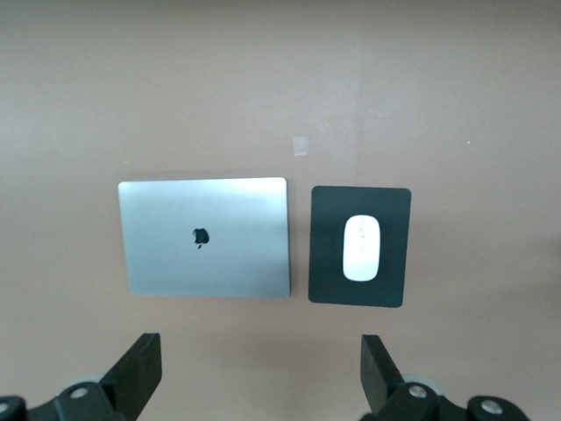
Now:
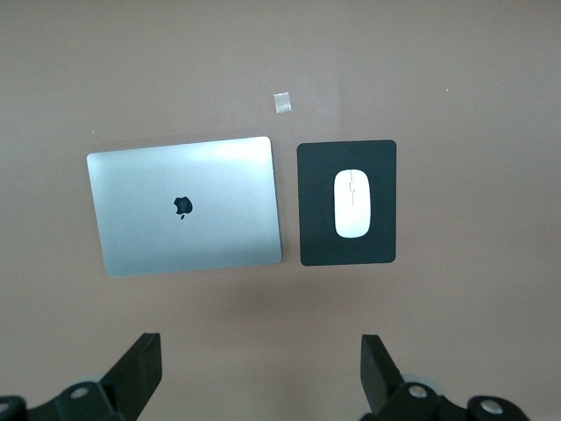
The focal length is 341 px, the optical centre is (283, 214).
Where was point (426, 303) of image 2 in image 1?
[430, 350]
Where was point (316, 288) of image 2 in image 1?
[321, 325]
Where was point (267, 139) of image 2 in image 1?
[283, 179]
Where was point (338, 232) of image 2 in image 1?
[346, 275]
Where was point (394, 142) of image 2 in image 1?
[408, 191]
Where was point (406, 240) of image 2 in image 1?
[414, 288]
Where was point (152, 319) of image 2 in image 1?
[167, 335]
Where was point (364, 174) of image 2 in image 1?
[375, 220]
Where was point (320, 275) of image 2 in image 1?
[326, 313]
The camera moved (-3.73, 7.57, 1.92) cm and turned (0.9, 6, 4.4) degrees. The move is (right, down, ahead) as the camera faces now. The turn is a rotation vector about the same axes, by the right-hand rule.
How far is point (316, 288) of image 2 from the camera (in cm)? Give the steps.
Match in image 1: (321, 325)
Lens distortion: small
With the camera's turn undone = (321, 325) rotated by (-0.9, -6, -4.4) degrees = (294, 328)
Parallax in y = 328 - 288 = 40 px
Pixels from centre = 328 - 214 = 114 px
Depth = (focal length × move down - pixels from centre × move ahead) / parallax = (341 × 7.57 - 114 × 1.92) / 40 = (2581.37 - 218.88) / 40 = 2362.49 / 40 = 59.1 cm
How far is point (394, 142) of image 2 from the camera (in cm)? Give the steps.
Match in image 1: (408, 191)
Lens distortion: small
With the camera's turn undone = (408, 191) rotated by (-0.9, -6, -4.4) degrees = (367, 189)
Parallax in y = 189 - 142 = 47 px
Pixels from centre = 189 - 214 = -25 px
Depth = (focal length × move down - pixels from centre × move ahead) / parallax = (341 × 7.57 - (-25) × 1.92) / 47 = (2581.37 - (-48)) / 47 = 2629.37 / 47 = 55.9 cm
